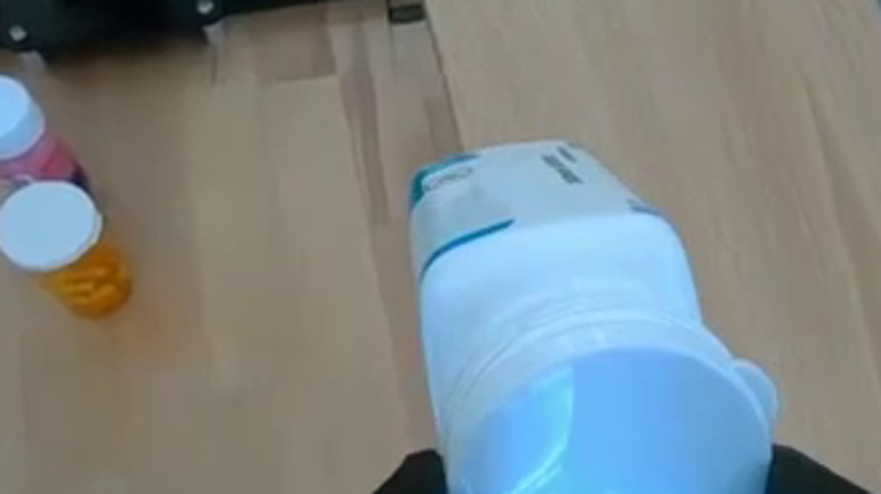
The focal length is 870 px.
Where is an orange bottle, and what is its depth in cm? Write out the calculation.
Position in the image: (49, 226)
Edge pixels: (14, 193), (124, 303)
Size in pixels = sqrt((124 - 14)**2 + (303 - 193)**2) = 156 px
Actual size ~ 7.5 cm
Distance from the camera = focal length * actual size / size in pixels = 870 * 7.5 / 156 = 41.8 cm
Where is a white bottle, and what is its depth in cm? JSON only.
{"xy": [603, 414], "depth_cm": 8.6}
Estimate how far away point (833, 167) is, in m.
0.337
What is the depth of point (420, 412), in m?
0.447
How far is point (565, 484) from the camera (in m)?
0.088
